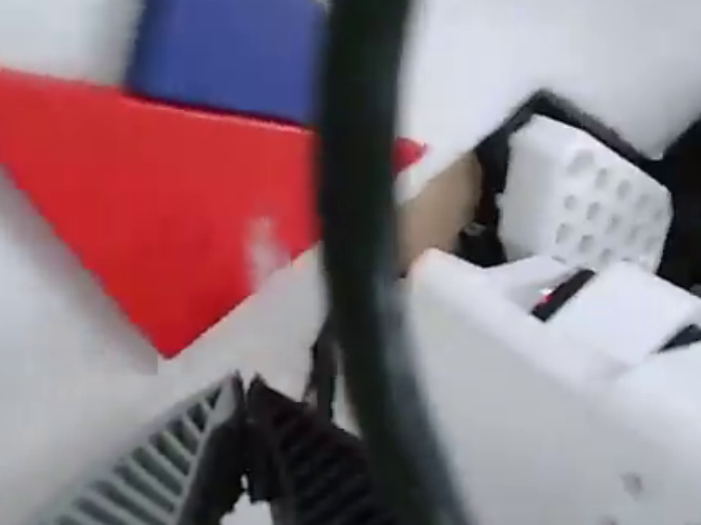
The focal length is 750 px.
How far is pixel (635,128) beyond the red triangle at (160,211) as seen from the camera? Round it.
6 cm.
How far does the dark blue triangle at (233,5) lie from the point of view of this shot? Round it.
12 cm.
Tell me the distance between the camera and pixel (274,454). Round it.
10 cm.
Are the camera and pixel (301,303) more than 10 cm apart? Write 1 for yes and 0 for no.
1
In terms of distance from the camera, does pixel (32,208) exceed pixel (206,366)? Write 1 for yes and 0 for no.
0
how far away is the dark blue triangle at (233,5) from pixel (635,128)
Round it.
11 cm.
Which of pixel (196,288) or pixel (170,441) is the shorter distance from the camera?
Pixel (170,441).
